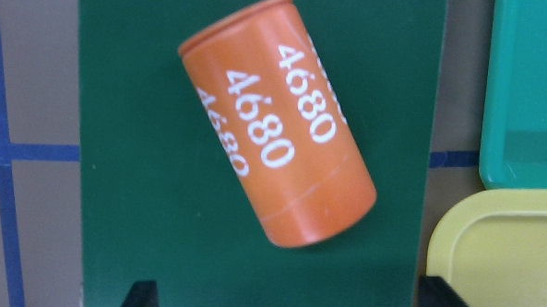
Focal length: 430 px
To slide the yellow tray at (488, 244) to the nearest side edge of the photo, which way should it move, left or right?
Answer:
right
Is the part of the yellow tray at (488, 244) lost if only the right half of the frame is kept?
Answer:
no
